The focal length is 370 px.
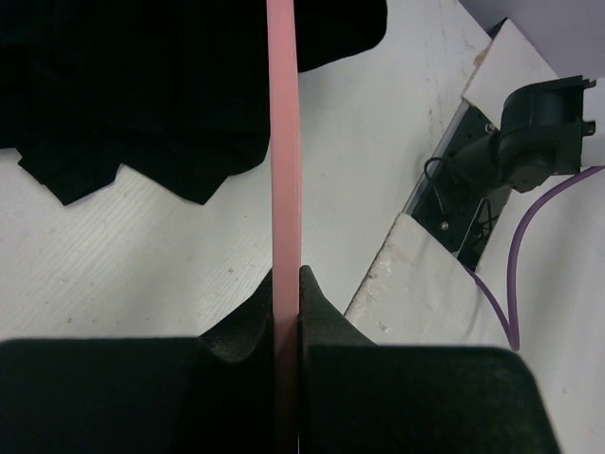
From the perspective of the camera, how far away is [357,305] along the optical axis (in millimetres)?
363

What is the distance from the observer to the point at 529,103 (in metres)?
0.336

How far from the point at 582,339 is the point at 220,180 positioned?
53.3cm

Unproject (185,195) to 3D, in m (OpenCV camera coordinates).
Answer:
(-0.100, -0.027, 0.318)

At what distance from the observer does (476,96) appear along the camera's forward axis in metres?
0.504

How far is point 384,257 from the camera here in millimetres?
388

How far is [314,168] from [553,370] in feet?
1.332

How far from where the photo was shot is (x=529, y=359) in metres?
0.452

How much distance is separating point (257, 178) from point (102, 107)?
0.452 ft

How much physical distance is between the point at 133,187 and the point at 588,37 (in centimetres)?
65.1

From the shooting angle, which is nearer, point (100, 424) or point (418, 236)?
point (100, 424)

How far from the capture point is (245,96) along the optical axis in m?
0.340

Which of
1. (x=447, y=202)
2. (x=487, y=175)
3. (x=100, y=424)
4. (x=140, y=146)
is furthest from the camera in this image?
(x=447, y=202)

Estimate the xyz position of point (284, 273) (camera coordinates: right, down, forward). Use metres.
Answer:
(-0.005, 0.012, 0.094)

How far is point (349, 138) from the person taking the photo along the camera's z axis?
40.4 cm

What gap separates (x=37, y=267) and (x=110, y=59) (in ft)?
0.525

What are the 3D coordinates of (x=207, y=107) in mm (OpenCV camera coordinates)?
(-81, -102, 318)

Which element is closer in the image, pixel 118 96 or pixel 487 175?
pixel 118 96

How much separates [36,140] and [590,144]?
17.09 inches

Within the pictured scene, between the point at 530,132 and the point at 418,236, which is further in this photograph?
the point at 418,236

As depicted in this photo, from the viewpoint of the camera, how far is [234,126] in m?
0.337

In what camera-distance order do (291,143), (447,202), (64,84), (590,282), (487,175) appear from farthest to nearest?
1. (590,282)
2. (447,202)
3. (487,175)
4. (64,84)
5. (291,143)

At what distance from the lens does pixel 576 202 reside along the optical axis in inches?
21.96
